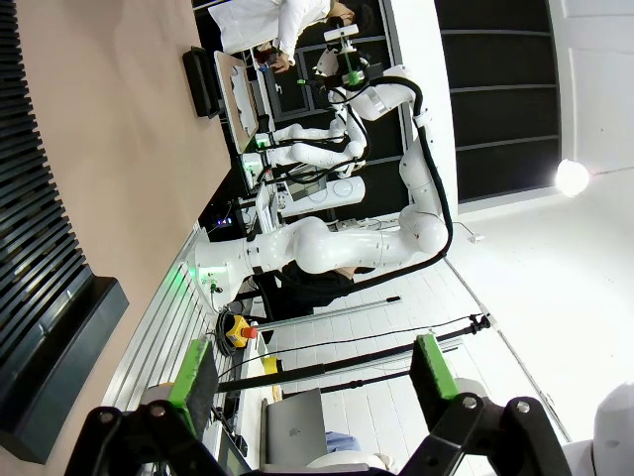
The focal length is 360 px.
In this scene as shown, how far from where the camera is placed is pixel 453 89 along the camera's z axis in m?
4.537

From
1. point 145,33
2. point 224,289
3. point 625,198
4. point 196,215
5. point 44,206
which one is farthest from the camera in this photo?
point 625,198

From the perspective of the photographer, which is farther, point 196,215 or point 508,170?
point 508,170

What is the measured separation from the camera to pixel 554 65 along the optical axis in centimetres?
435.5

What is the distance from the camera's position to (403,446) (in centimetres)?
248.3

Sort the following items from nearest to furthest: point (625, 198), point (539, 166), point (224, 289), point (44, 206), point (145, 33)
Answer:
point (44, 206) → point (145, 33) → point (224, 289) → point (625, 198) → point (539, 166)

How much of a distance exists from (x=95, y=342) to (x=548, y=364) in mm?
3539

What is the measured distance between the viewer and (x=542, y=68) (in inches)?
172.97

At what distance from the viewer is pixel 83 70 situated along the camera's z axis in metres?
0.321

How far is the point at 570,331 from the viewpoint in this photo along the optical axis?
2.902 meters

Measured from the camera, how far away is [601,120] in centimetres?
378.6

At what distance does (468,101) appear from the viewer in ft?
15.188

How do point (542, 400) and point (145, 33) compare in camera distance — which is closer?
point (145, 33)

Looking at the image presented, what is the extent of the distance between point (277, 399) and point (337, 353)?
7.515 feet

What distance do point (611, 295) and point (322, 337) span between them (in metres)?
3.426

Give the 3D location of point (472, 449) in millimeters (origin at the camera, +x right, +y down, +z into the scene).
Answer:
(50, 66, 94)

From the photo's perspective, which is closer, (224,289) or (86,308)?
(86,308)

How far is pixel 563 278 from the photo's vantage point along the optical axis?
3551mm

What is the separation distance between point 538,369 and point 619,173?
3403mm

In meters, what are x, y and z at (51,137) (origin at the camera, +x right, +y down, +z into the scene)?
(-0.252, -0.101, 0.263)

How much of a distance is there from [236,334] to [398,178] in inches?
177.91

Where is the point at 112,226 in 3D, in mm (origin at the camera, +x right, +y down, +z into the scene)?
(-234, -19, 366)

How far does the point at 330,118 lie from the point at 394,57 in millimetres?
1248
